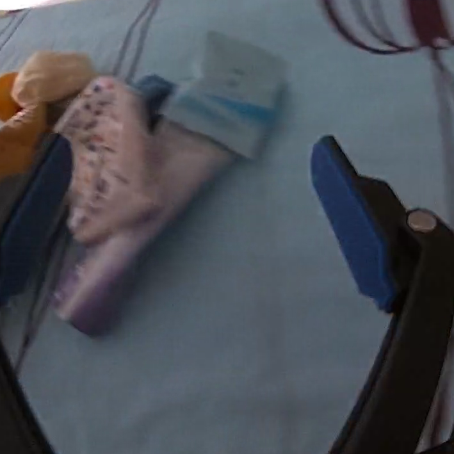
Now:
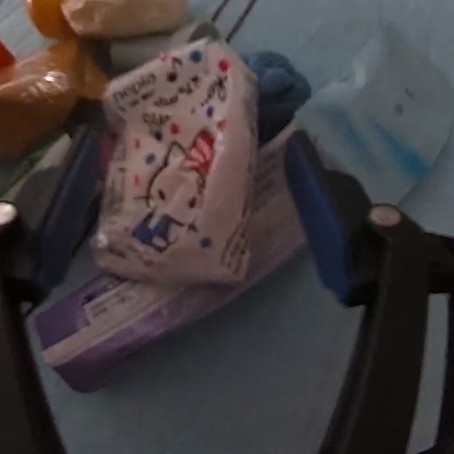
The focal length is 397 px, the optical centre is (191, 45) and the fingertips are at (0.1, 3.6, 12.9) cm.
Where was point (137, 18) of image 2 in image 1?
[62, 85]
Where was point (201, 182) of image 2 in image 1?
[113, 153]
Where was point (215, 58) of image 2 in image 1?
[106, 84]
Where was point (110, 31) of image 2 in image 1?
[47, 98]
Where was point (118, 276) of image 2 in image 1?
[91, 242]
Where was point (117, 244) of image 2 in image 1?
[84, 216]
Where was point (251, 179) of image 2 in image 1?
[146, 146]
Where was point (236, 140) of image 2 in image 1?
[128, 124]
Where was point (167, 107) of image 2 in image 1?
[92, 128]
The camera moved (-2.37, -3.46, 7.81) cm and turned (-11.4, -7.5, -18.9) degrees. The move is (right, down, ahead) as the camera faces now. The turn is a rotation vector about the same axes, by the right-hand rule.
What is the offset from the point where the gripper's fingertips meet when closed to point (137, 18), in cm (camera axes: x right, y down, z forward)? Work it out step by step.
In image 1: (62, 85)
Lens distortion: small
Corrected for the turn = (62, 85) rotated by (11.4, 7.5, 18.9) degrees = (123, -28)
Shift in y = -28 - 18 = -46 px
Pixels from centre = -28 - 45 = -73 px
Depth = (focal length · move down - pixels from centre · move ahead) / shift = (397 · (-3.46) - (-73) · 7.81) / (-46) = (-1373.62 - (-570.13)) / (-46) = -803.49 / (-46) = 17.5 cm
Right of the camera = (x - centre x) · depth / focal length = (137 - 191) · 17.5 / 397 = -2.4 cm
Down from the camera = (y - centre y) · depth / focal length = (18 - 45) · 17.5 / 397 = -1.2 cm
From the fingertips = (right, down, depth) - fingertips = (-2.4, -1.2, 17.5) - (0.1, 3.6, 12.9) = (-2.5, -4.8, 4.6) cm
Between the fingers? no
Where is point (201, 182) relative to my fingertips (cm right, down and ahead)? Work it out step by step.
In image 1: (113, 153)
Lens distortion: small
Corrected for the turn = (113, 153) rotated by (11.4, 7.5, 18.9) degrees = (150, 50)
Shift in y = 50 - 182 = -132 px
Pixels from centre = 50 - 45 = 5 px
Depth = (focal length · move down - pixels from centre · move ahead) / shift = (397 · (-3.46) - 5 · 7.81) / (-132) = (-1373.62 - 39.05) / (-132) = -1412.67 / (-132) = 10.7 cm
Right of the camera ≈ 0.3 cm
Down from the camera ≈ 3.9 cm
From the fingertips = (right, down, depth) - fingertips = (0.3, 3.9, 10.7) - (0.1, 3.6, 12.9) = (0.2, 0.3, -2.2) cm
Between the fingers? yes
